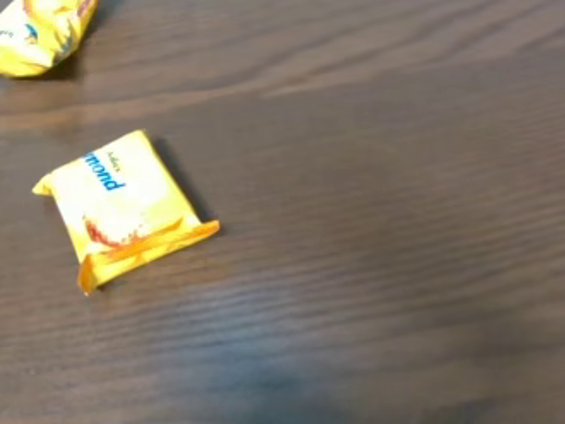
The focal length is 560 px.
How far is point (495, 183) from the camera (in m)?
0.249
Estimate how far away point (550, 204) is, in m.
0.241
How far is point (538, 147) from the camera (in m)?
0.258
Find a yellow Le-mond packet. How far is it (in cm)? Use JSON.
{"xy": [125, 211], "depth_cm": 22.9}
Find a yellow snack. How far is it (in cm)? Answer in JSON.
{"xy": [31, 38], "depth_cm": 29.9}
